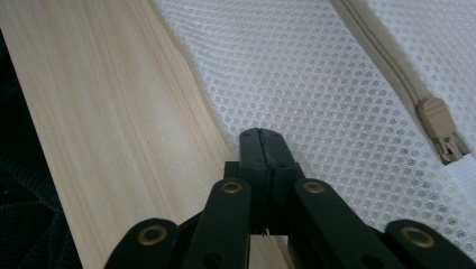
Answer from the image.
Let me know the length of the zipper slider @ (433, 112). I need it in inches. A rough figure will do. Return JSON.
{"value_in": 1}
